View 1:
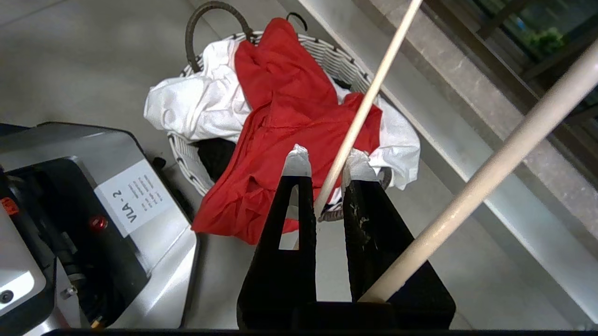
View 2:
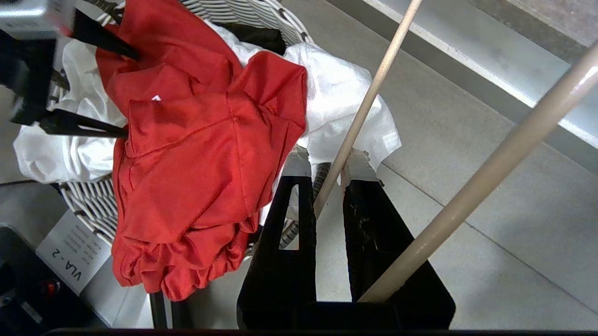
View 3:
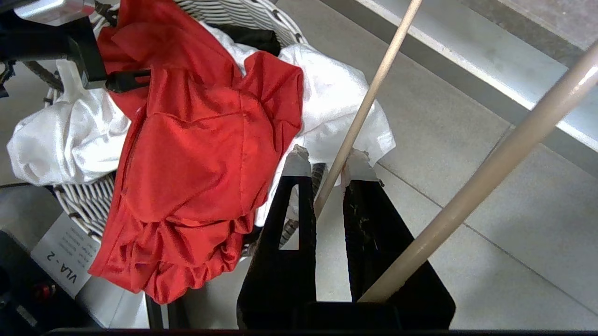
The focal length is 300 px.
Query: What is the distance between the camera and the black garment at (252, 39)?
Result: 398 mm
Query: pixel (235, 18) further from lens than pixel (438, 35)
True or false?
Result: false
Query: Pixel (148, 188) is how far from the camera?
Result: 280 mm
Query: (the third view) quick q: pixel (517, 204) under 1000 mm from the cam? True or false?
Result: true
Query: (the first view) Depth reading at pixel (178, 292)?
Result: 498 mm
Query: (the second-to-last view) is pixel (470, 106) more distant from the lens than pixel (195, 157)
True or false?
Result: true
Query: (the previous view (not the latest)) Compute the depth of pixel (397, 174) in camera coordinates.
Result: 666 mm
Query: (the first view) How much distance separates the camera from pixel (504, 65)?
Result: 633 mm
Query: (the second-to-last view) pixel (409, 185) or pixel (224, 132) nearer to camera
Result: pixel (224, 132)
